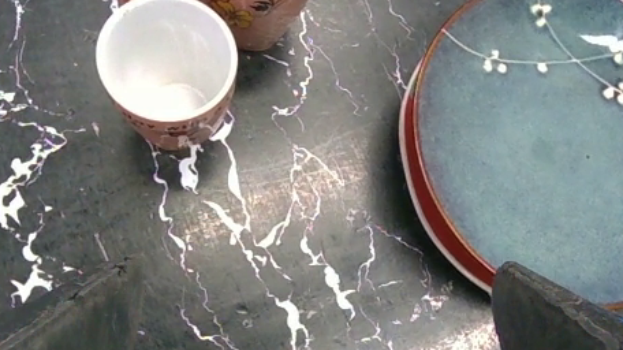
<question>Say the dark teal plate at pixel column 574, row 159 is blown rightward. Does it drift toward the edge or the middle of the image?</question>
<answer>The edge</answer>
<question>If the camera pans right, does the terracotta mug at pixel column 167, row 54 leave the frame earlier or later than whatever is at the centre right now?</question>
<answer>Earlier</answer>
